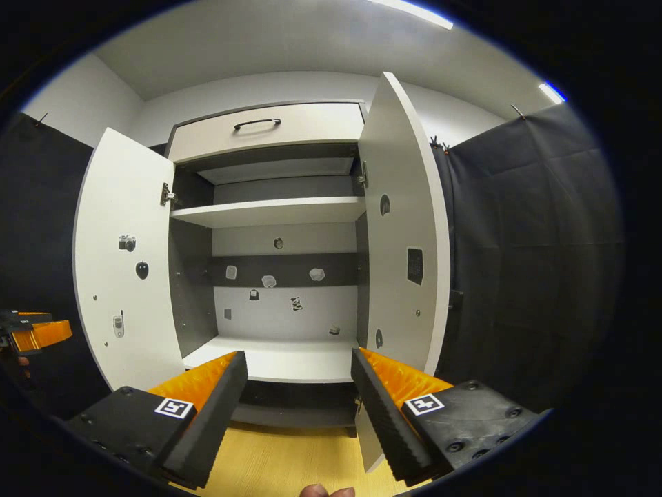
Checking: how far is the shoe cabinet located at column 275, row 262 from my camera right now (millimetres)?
652 millimetres.
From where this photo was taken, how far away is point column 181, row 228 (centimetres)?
44.1 centimetres.
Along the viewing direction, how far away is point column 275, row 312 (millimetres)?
647 millimetres.
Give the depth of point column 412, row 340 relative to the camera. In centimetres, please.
20.9 centimetres.
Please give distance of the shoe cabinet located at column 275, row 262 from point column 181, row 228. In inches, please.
12.6 inches.
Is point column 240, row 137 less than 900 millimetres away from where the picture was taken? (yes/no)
Yes.
